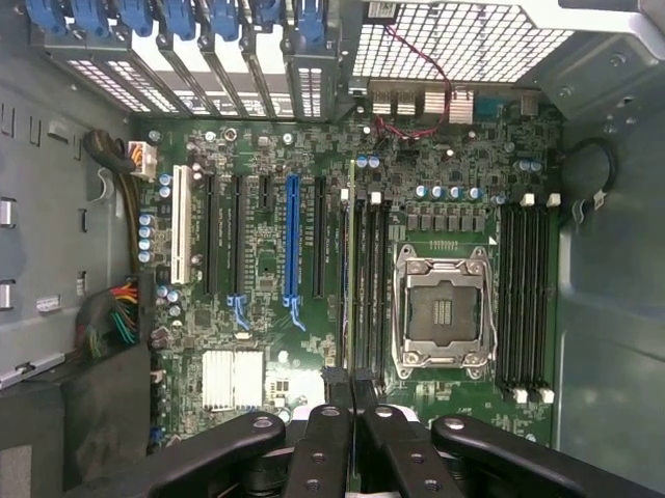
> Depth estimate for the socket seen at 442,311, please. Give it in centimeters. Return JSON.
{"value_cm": 31.2}
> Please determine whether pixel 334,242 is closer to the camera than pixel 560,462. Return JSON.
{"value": false}
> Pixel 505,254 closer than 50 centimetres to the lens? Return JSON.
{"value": true}
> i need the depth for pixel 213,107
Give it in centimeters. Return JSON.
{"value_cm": 28.4}
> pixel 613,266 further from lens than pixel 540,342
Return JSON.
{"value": false}
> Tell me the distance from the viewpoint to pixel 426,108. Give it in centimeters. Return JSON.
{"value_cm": 28.4}
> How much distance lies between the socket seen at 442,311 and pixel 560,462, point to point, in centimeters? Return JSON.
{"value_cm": 23.1}
